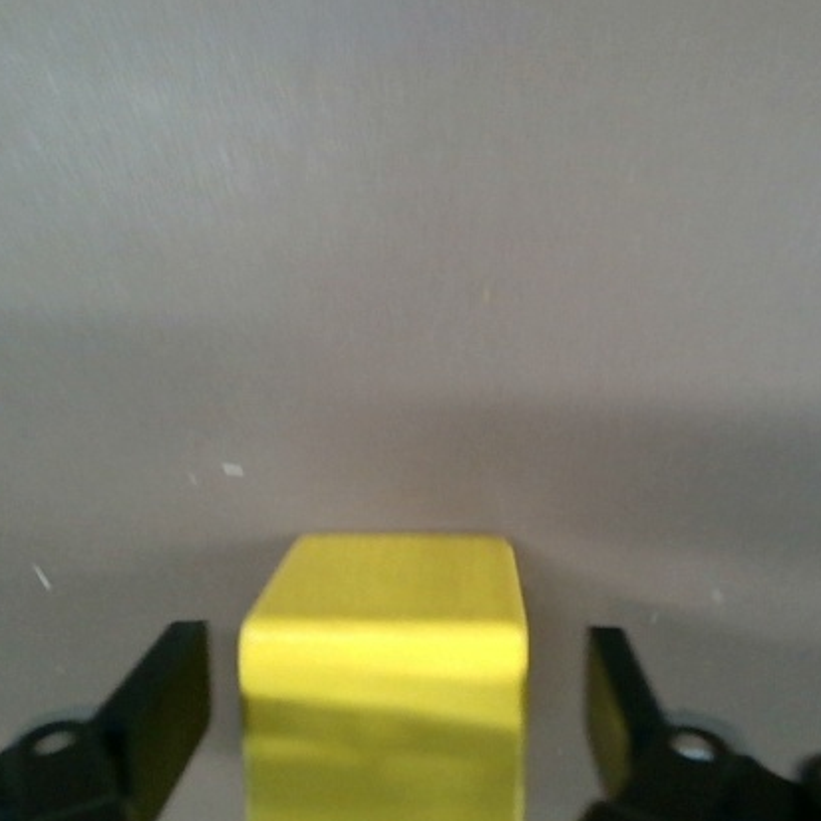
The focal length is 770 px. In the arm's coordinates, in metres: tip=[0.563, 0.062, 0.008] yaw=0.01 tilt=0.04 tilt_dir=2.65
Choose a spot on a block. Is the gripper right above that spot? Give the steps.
Block: at (384, 692)
Where the gripper would land: (403, 656)
Error right in the picture ≈ 0.000 m
Error up in the picture ≈ 0.010 m, ignoring height (the point only appears below the landing spot because of the viewpoint)
Picture right, in the arm's axes = (cos(yaw), sin(yaw)) = (cos(0.01), sin(0.01)) = (1.000, 0.010)
Picture up, in the arm's axes = (-sin(yaw), cos(yaw)) = (-0.010, 1.000)
Move = error right × picture right + error up × picture up = 0.000 × (1.000, 0.010) + 0.010 × (-0.010, 1.000) = (0.000, 0.010) m
Goal = tip + move = (0.563, 0.062) + (0.000, 0.010) = (0.563, 0.072) m
Length of the move = √(0.000² + 0.010²) = 0.010 m
Lined up (within 0.02 m)? 0.010 < 0.02, so yes
